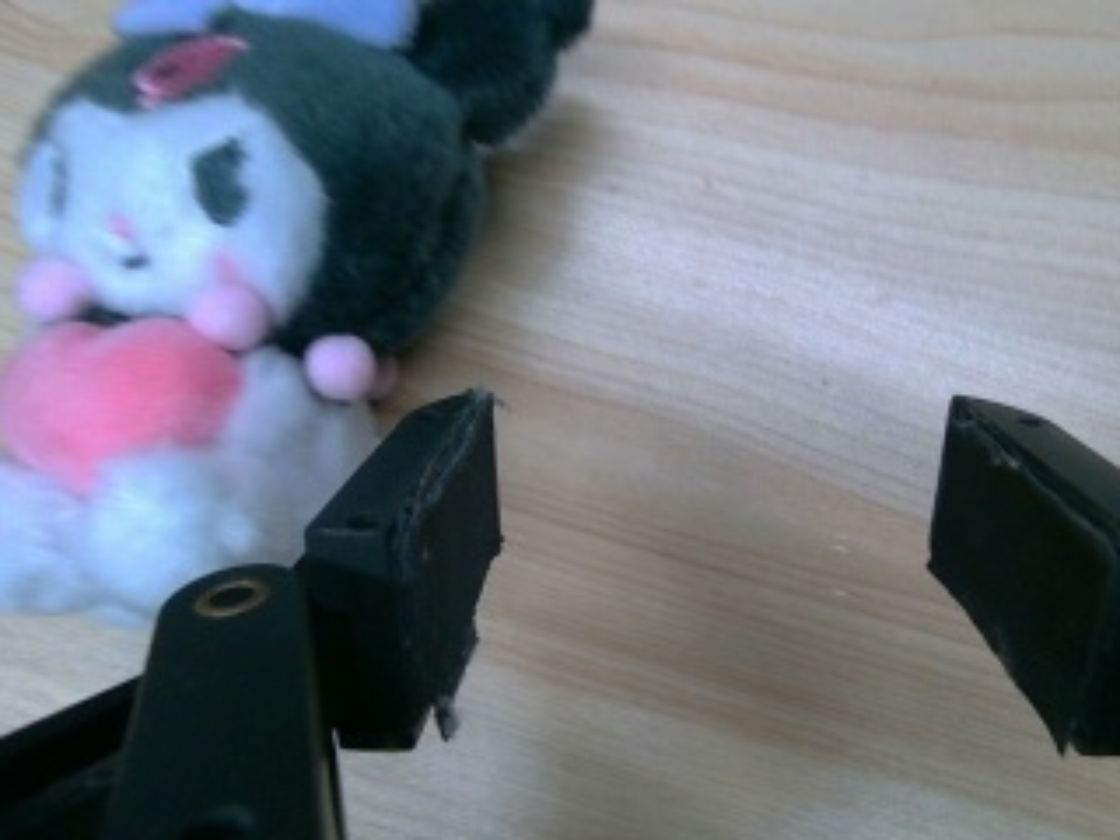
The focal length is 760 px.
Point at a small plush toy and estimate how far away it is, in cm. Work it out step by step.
Pixel: (253, 176)
Opposite edges: (27, 173), (391, 359)
Size in the image = √((391 − 27)² + (359 − 173)²) = 409 px
Physical size ≈ 6.1 cm
Distance = focal length × physical size ÷ size in the image = 760 × 6.1 ÷ 409 = 11.3 cm
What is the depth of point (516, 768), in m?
0.14
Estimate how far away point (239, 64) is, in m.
0.11
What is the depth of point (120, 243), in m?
0.11
